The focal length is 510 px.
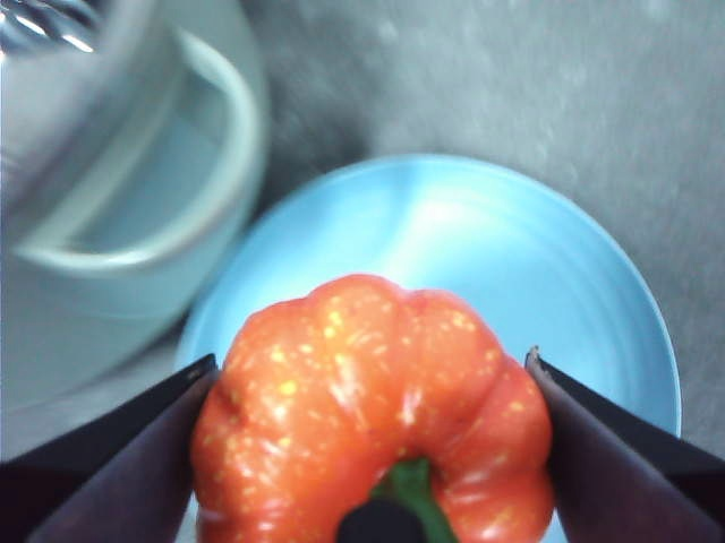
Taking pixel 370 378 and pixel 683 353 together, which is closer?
pixel 370 378

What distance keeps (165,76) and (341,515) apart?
122mm

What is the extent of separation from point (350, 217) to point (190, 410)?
0.151 meters

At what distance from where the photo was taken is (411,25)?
0.282 meters

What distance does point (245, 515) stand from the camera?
0.278 ft

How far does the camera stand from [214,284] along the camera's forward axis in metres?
0.226

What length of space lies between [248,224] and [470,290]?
0.113 meters

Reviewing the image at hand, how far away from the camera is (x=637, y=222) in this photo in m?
0.249

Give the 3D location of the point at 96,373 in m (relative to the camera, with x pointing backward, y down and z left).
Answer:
(-0.210, 0.043, 0.113)

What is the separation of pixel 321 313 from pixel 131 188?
8.0 centimetres

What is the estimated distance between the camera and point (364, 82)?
27.4cm

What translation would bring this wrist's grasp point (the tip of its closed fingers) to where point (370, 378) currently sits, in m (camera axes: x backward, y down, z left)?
(0.045, -0.007, 0.000)

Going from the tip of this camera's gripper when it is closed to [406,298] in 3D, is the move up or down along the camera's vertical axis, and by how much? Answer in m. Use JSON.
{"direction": "up", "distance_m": 0.020}

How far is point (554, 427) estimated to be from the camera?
0.364 feet

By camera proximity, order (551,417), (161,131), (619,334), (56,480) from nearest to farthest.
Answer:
(56,480)
(551,417)
(161,131)
(619,334)

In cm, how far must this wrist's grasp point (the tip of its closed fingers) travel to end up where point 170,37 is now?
10.7

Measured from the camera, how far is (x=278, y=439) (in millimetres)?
86

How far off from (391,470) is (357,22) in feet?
0.856

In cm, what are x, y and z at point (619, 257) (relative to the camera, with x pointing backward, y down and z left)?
(-22.1, -0.5, -10.7)

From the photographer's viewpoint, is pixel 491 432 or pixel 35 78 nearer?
pixel 491 432

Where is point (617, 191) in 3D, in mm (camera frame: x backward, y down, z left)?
(-253, -39, -122)

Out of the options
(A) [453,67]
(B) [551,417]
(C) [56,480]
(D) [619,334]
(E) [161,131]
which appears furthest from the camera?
(A) [453,67]

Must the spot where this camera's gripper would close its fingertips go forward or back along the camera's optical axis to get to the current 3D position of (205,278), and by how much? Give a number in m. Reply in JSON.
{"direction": "forward", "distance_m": 0.082}

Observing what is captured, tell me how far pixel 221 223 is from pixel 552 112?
0.648ft

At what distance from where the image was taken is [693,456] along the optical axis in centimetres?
8.4

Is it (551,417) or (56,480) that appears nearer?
(56,480)

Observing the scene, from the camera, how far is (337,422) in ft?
0.285
